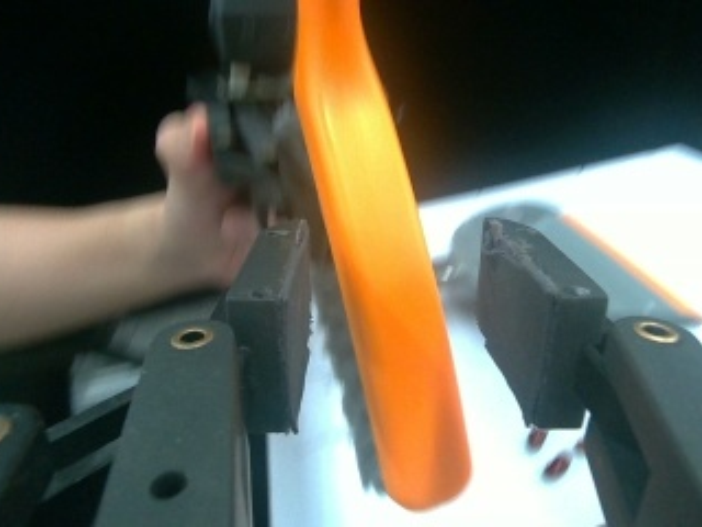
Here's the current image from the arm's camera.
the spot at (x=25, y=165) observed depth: 0.977 meters
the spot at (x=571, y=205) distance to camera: 0.471 meters
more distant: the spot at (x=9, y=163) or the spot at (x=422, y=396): the spot at (x=9, y=163)
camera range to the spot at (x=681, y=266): 0.370 meters
